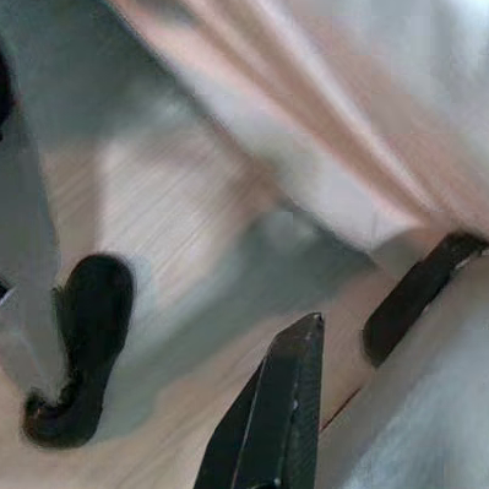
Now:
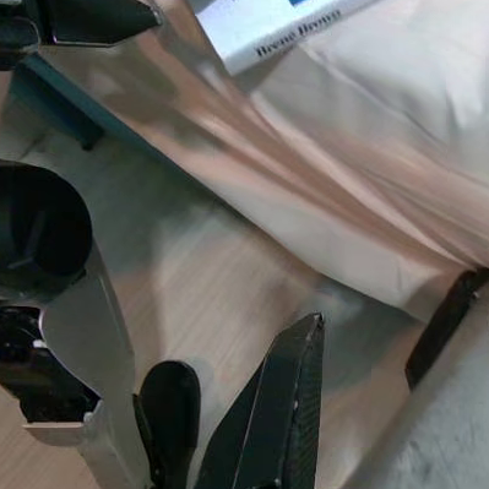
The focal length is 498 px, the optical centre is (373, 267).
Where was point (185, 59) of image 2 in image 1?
out of view
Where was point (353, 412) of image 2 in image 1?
hidden
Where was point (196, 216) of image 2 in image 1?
[157, 96]
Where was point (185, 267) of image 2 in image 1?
[137, 152]
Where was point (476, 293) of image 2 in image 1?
[461, 263]
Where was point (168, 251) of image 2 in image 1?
[119, 130]
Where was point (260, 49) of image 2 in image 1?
out of view
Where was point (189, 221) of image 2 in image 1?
[149, 100]
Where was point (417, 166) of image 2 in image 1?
[430, 99]
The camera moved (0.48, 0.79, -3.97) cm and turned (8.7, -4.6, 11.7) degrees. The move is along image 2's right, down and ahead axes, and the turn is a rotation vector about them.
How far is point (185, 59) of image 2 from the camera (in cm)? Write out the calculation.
Match in image 1: out of view, so can't triangulate
Depth by eye ≈ 24.3 cm
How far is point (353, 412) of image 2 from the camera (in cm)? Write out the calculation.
Match in image 1: hidden, so can't triangulate
Depth by eye ≈ 55.2 cm
